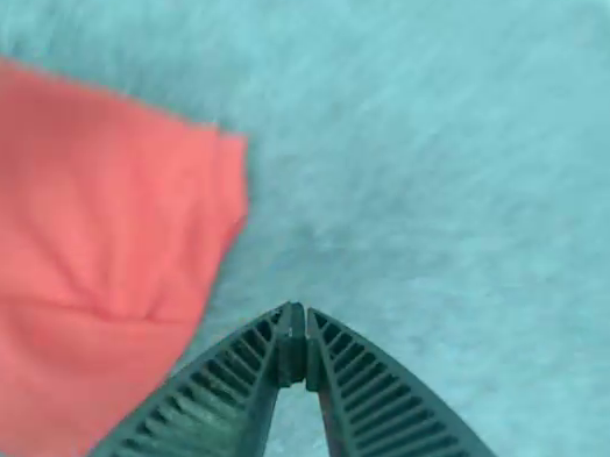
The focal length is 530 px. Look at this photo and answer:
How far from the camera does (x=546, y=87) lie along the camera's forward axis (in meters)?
0.54

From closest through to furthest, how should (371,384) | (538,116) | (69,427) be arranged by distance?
(371,384)
(69,427)
(538,116)

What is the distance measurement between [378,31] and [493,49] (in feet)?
0.44

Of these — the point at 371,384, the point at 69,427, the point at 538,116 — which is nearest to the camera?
the point at 371,384

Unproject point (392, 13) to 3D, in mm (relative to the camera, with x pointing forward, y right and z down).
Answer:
(470, 78, -192)

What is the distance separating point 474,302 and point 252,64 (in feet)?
0.86

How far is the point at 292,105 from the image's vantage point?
405 mm

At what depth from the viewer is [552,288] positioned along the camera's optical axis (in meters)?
0.48

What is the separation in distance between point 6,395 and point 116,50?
0.22 meters

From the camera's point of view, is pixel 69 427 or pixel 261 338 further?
pixel 69 427

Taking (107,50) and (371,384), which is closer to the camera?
(371,384)

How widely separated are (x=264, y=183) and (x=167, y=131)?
2.92 inches

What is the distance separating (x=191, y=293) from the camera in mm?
336

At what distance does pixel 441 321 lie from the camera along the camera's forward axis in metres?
0.42

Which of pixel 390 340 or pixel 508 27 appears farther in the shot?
pixel 508 27

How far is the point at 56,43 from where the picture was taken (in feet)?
1.12

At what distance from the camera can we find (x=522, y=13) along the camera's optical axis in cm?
54.3

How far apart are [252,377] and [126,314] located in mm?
234

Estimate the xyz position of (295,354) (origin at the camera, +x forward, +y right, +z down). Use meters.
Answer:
(0.122, -0.002, 0.029)

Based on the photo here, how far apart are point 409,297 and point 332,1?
0.25 m

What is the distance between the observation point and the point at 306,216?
388 millimetres

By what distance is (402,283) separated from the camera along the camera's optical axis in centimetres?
40.7

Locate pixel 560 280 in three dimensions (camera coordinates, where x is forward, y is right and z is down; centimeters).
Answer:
(48.8, 23.9, 4.9)
